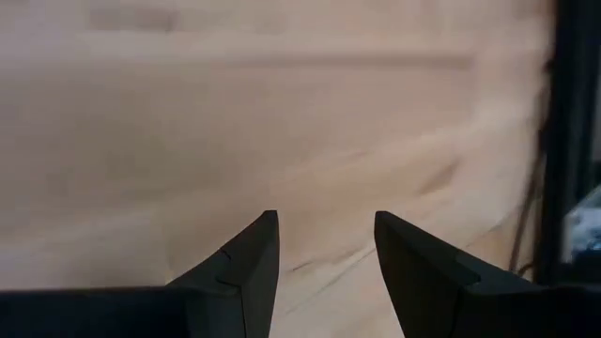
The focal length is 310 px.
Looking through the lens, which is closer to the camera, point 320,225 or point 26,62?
point 26,62

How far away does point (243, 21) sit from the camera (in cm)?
11.2

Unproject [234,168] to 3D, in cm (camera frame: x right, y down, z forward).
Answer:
(-2.6, -0.1, 11.7)

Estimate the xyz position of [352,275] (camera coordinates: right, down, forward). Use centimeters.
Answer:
(2.7, 5.5, 16.3)

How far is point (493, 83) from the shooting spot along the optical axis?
0.228 metres

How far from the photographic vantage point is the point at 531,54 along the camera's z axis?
258 millimetres

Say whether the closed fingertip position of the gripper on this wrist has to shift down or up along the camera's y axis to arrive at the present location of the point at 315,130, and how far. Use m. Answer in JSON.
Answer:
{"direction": "up", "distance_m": 0.038}

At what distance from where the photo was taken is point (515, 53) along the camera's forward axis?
9.56 inches

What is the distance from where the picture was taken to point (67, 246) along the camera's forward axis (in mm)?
89

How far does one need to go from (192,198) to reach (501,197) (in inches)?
10.18

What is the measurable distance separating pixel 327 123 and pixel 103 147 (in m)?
0.088

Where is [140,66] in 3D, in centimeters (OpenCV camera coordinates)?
(-5.1, -3.3, 9.5)

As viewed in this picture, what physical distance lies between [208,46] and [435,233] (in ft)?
0.588

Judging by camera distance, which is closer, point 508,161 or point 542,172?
point 508,161

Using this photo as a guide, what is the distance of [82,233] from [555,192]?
35.6 cm

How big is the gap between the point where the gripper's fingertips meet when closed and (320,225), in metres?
0.037

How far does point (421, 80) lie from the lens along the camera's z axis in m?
0.177

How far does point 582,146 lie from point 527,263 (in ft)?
0.390

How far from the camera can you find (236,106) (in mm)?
114

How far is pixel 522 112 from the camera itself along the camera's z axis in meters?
0.263

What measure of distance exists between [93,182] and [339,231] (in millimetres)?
106

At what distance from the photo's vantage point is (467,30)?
7.82 inches

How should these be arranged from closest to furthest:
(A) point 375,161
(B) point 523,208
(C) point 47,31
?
(C) point 47,31
(A) point 375,161
(B) point 523,208

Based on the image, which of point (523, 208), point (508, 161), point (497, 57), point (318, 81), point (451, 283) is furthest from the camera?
point (523, 208)

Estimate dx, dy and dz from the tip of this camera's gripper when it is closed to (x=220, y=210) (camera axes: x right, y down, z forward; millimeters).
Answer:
(-42, -4, 6)

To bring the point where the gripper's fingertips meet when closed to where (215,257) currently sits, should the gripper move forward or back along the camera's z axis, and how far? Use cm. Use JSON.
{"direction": "back", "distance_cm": 4.0}

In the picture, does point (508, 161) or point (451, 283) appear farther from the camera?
point (508, 161)
